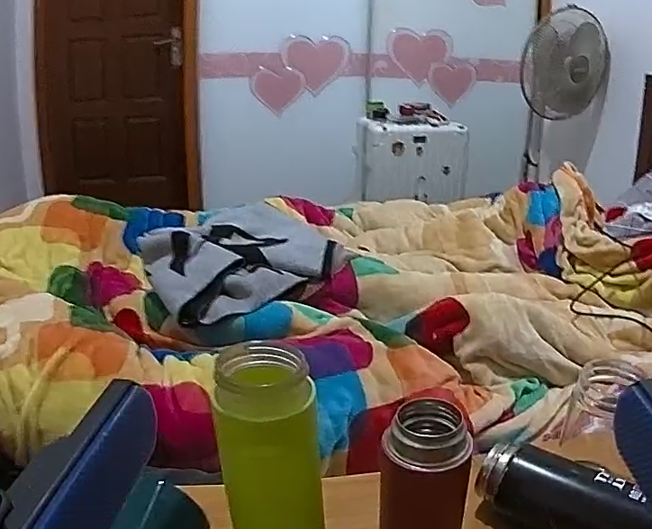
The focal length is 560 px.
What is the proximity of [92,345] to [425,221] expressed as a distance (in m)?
0.817

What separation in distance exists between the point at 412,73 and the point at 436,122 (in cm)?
43.8

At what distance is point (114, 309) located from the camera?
0.951 m

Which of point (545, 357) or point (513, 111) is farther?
point (513, 111)

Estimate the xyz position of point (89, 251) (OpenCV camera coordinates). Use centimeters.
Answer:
(-48.9, -2.1, 107.1)

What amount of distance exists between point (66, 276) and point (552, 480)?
917mm

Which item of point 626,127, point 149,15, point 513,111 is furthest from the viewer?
point 149,15

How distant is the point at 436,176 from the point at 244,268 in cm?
118.6

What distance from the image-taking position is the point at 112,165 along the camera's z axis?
2799mm

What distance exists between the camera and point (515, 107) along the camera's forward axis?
2.343 meters

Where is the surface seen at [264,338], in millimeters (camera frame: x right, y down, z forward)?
(-91, 109, 803)

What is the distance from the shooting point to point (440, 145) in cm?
190.1

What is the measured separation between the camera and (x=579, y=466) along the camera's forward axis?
1.227 feet

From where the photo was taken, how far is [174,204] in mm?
2918

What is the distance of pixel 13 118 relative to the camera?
8.214 feet

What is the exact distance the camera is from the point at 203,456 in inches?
24.05

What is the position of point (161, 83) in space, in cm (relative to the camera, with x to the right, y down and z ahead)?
(-87.0, -92.2, 268.0)

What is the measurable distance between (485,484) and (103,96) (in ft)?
9.246

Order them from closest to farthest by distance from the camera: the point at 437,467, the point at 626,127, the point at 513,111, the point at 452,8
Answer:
the point at 437,467, the point at 626,127, the point at 452,8, the point at 513,111

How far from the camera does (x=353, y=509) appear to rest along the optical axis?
1.415 feet

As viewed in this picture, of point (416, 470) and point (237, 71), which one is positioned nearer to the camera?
point (416, 470)

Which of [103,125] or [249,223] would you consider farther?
[103,125]

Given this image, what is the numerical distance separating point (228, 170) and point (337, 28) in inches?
29.63
